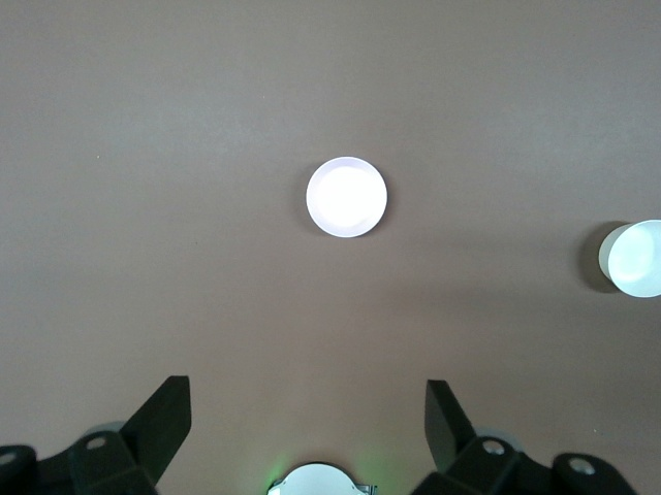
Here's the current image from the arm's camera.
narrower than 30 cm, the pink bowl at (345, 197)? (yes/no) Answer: Yes
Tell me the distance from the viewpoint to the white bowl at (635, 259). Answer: ~61.5 cm
